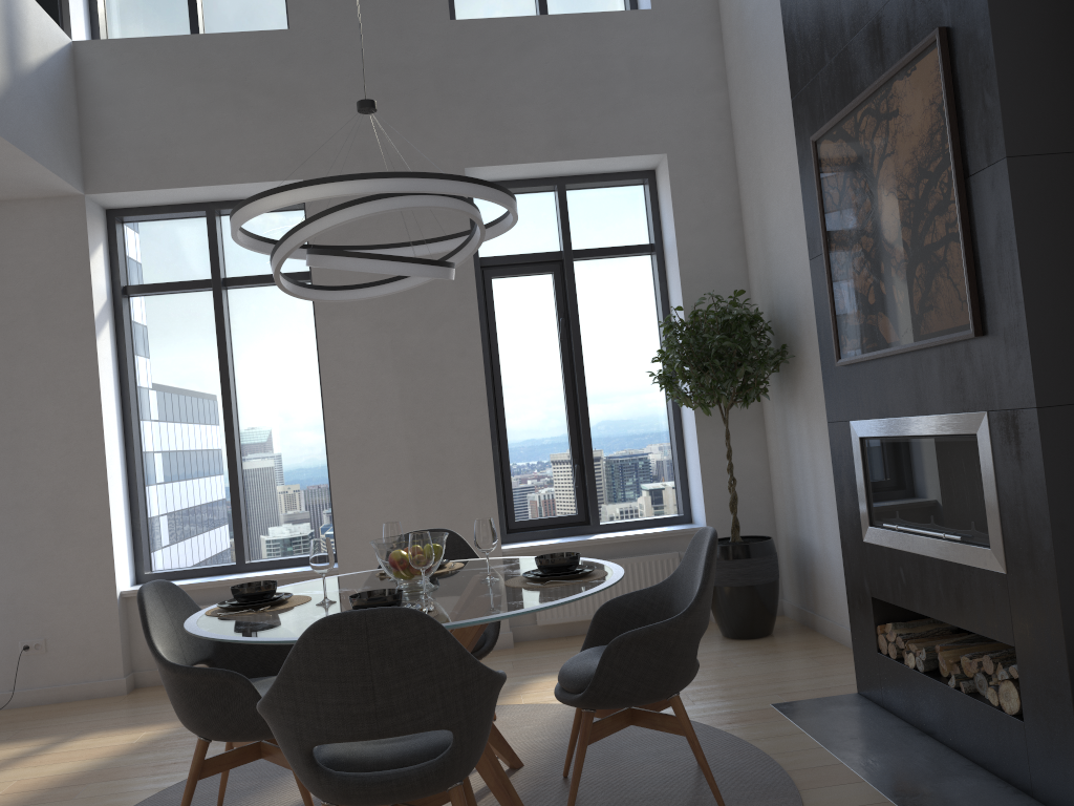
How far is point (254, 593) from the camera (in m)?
3.225
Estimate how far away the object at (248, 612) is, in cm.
325.2
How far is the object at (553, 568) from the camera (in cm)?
321.9
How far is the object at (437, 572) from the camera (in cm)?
379.6
